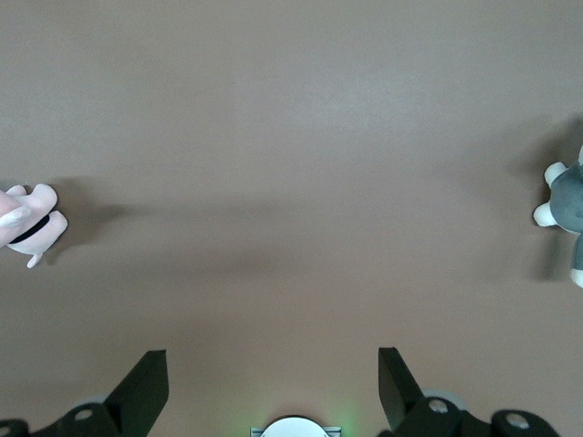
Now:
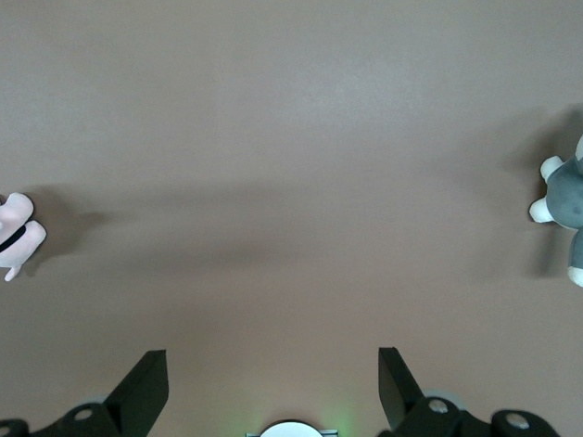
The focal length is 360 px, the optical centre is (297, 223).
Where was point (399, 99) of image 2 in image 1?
[409, 104]
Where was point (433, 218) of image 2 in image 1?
[439, 219]
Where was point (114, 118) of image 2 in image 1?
[137, 115]
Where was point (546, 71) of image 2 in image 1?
[550, 81]
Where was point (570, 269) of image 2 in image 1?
[573, 271]
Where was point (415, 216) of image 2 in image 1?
[422, 217]
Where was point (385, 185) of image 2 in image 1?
[393, 186]
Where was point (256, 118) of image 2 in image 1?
[271, 118]
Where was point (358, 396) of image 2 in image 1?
[362, 394]
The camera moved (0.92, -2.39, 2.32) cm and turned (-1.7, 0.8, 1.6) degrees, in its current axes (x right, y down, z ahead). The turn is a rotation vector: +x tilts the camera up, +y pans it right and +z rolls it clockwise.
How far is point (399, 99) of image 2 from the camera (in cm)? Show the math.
In image 1: (409, 104)
Lens distortion: small
Without the rotation = (409, 104) rotated by (1.7, -0.8, -1.6) degrees = (401, 90)
Parallax in y = 90 - 99 = -9 px, too small to triangulate
Depth: about 56.9 cm
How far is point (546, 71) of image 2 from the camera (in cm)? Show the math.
In image 1: (550, 81)
Lens distortion: small
Without the rotation = (550, 81) rotated by (1.7, -0.8, -1.6) degrees = (541, 63)
Parallax in y = 63 - 71 = -8 px, too small to triangulate
Depth: about 56.0 cm
